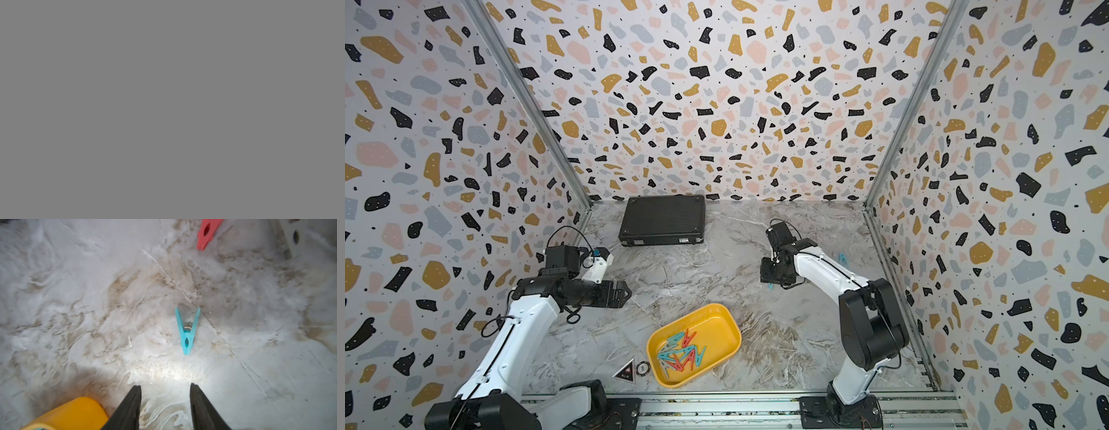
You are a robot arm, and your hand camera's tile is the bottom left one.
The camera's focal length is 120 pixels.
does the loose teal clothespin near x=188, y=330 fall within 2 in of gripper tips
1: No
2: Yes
1
